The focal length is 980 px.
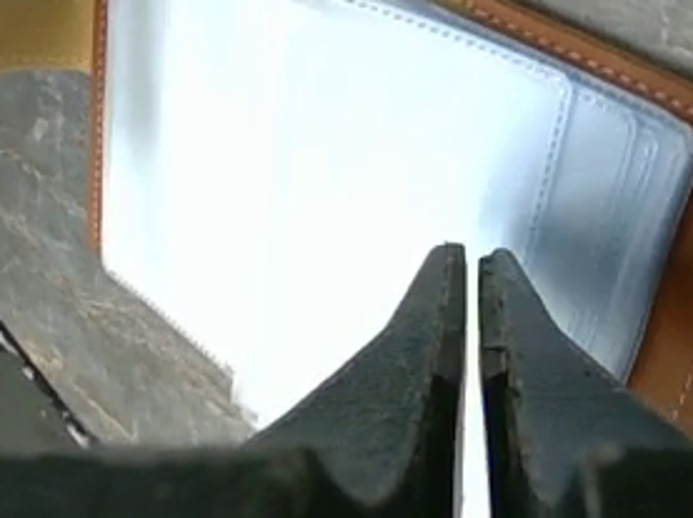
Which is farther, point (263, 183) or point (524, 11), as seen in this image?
point (263, 183)

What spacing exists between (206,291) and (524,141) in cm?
9.4

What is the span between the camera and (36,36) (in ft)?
0.759

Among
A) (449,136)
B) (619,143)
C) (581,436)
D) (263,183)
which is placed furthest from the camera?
(263,183)

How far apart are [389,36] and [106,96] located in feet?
0.299

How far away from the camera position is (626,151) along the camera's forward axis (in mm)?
133

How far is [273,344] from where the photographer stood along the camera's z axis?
203mm

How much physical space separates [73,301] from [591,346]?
186 millimetres

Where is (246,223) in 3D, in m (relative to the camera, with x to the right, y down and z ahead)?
(-0.019, -0.007, 0.199)

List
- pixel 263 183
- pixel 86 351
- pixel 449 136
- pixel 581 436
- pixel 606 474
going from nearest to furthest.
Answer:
1. pixel 606 474
2. pixel 581 436
3. pixel 449 136
4. pixel 263 183
5. pixel 86 351

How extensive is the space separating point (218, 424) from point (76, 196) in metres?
0.073

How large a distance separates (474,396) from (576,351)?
0.61 inches

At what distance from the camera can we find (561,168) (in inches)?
5.55

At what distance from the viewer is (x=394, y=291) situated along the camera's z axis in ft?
0.569

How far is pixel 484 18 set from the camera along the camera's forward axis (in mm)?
147

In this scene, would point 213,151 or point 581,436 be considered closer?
point 581,436

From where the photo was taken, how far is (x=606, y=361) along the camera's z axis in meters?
0.145

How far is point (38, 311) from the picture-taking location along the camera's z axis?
1.032 ft

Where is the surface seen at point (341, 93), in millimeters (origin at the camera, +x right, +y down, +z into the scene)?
(-1, -28, 168)

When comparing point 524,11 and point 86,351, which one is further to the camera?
point 86,351

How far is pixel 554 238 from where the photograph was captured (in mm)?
145

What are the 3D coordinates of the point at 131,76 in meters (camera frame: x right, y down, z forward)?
(-0.045, -0.039, 0.214)
